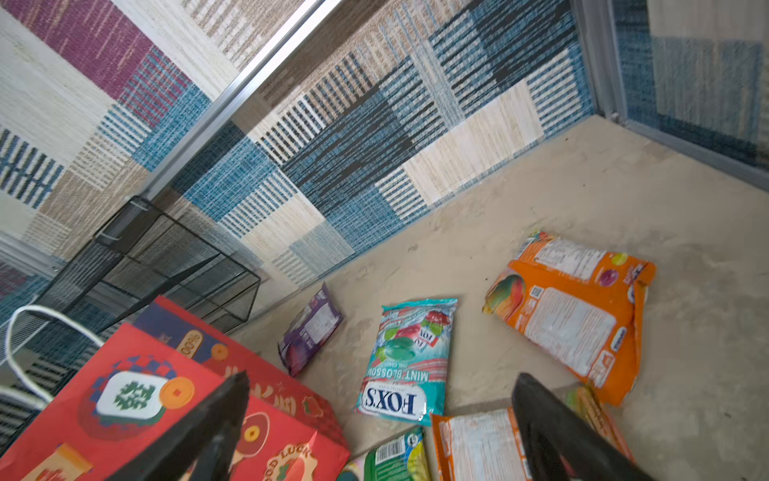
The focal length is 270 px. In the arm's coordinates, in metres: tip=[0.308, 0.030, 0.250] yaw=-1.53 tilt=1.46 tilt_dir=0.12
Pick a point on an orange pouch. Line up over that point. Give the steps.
Orange pouch: at (567, 294)
Spot straight below the gripper: below the image
Gap right in the image ≈ 0.096 m
Gap up in the image ≈ 0.143 m
Image right, in the arm's axes = (cos(yaw), sin(yaw)) = (cos(-1.53), sin(-1.53)) = (0.041, -0.999)
Image up, in the arm's axes = (-sin(yaw), cos(yaw)) = (0.999, 0.041)
Move = gap right * image right + gap up * image up = 0.096 * (0.041, -0.999) + 0.143 * (0.999, 0.041) = (0.147, -0.090) m
New position = tip + move = (0.308, 0.030) + (0.147, -0.090) = (0.455, -0.060) m
Length of the move = sqrt(0.147^2 + (-0.090)^2) = 0.172 m
Lined up to begin with (within 0.02 m)? 0.172 >= 0.02, so no
